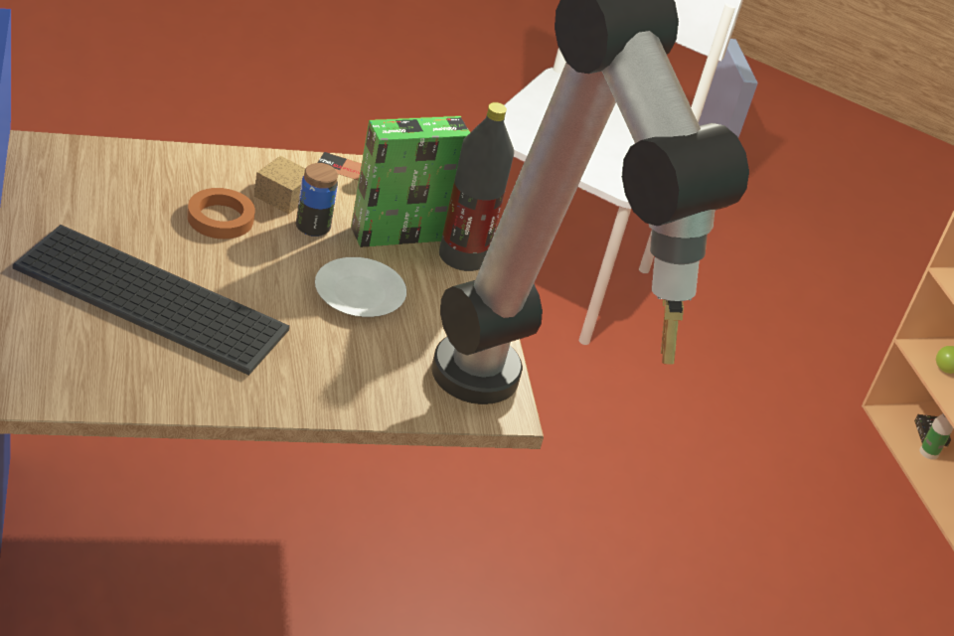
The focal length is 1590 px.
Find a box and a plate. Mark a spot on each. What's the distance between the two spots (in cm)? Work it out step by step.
Box: pixel (406, 180), depth ~ 270.3 cm
Plate: pixel (361, 286), depth ~ 268.2 cm
Difference across the image ~ 19.6 cm
Depth difference = 270.3 - 268.2 = 2.1 cm
Distance = sqrt(difference across the image**2 + depth difference**2) = sqrt(19.6**2 + 2.1**2) = 19.7 cm
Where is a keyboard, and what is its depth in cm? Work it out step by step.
Position in the image: (153, 298)
Edges: (35, 246), (269, 350)
Span in pixels = sqrt((269 - 35)**2 + (350 - 246)**2) = 256 px
Actual span ~ 43.0 cm
Distance from the camera = focal length * actual span / span in pixels = 1590 * 43.0 / 256 = 267.1 cm
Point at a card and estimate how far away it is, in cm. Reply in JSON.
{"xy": [342, 165], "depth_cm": 294.3}
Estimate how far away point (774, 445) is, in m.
3.871
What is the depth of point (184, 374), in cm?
244.8
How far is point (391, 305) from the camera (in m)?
2.645
